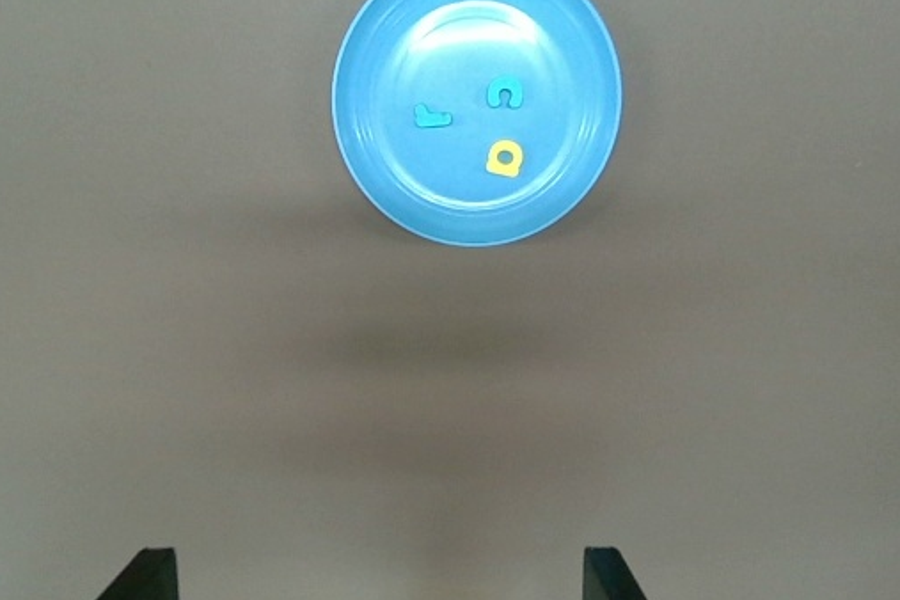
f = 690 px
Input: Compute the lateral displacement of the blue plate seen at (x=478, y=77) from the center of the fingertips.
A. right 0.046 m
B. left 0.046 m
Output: A
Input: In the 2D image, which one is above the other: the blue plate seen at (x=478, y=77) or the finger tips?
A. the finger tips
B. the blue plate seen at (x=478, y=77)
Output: B
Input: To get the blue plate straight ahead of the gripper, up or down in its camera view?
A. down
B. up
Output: B
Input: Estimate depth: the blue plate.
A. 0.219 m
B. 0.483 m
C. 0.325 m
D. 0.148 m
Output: B
